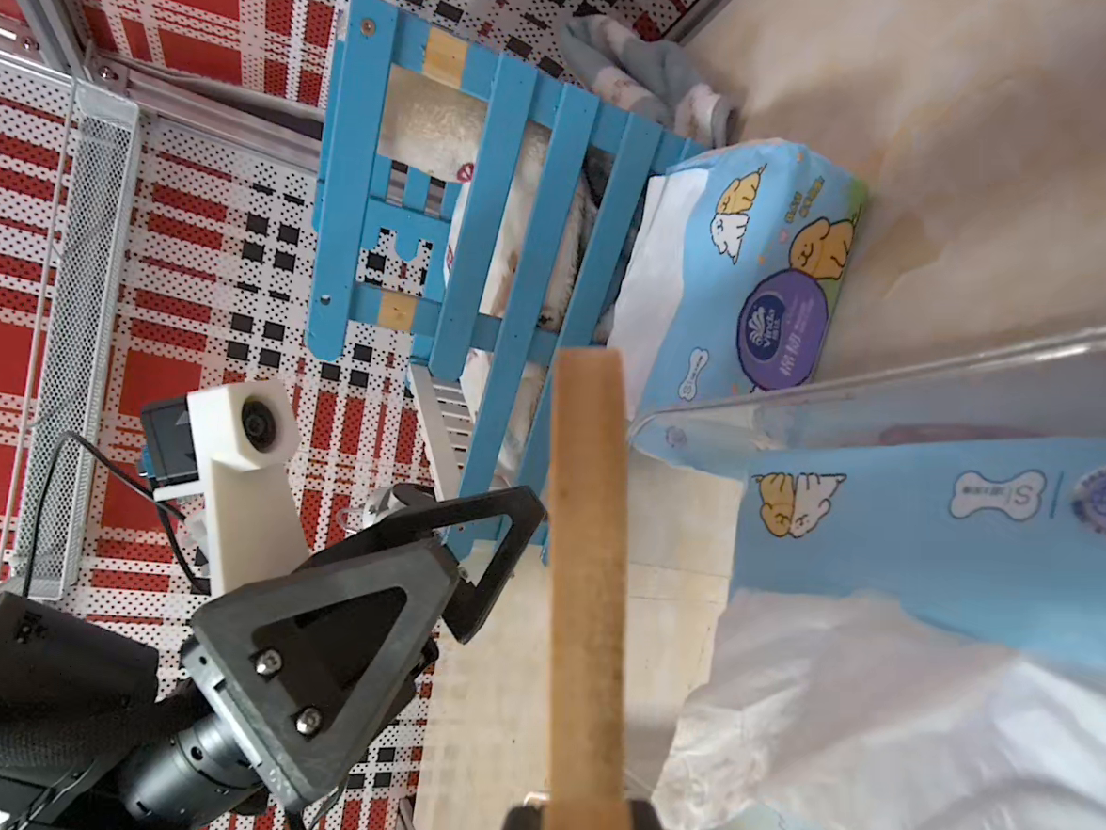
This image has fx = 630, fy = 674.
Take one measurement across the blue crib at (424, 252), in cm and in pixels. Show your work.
Physical span ≈ 17.6 cm
Opposite edges: (316, 202), (593, 331)
Span in the image = sqrt((593 - 316)^2 + (331 - 202)^2) = 306 px
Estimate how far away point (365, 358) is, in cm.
80.1
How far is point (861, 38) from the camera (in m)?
0.31
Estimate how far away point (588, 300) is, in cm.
40.8
